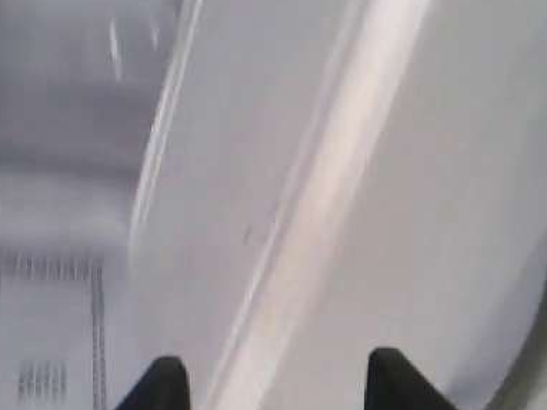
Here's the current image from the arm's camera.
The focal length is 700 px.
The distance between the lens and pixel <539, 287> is 16.6 centimetres.
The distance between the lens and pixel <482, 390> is 17.4 centimetres.
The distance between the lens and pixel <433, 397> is 9.9 centimetres.
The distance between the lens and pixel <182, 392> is 11.1 centimetres.
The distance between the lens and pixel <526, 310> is 16.7 centimetres.
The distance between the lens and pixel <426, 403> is 9.7 centimetres.
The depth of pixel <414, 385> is 10.2 centimetres.
